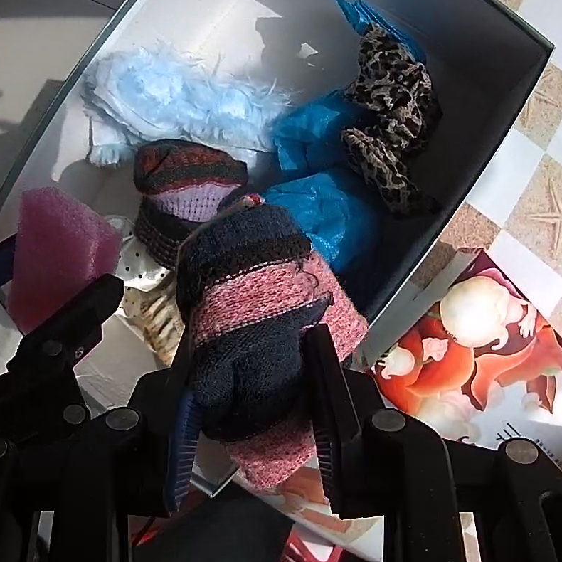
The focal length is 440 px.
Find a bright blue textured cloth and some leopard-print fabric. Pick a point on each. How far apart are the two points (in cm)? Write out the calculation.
Bright blue textured cloth: pixel (335, 208), depth: about 22.5 cm
Leopard-print fabric: pixel (390, 86), depth: about 20.2 cm
Gap in the image plane: about 6.5 cm
Depth gap = 22.5 - 20.2 = 2.3 cm
Straight-line distance = sqrt(gap in the image plane^2 + depth gap^2) = sqrt(6.5^2 + 2.3^2) = 6.9 cm
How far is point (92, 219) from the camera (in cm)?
16.6
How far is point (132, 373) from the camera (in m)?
0.262
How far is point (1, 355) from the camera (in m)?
1.071
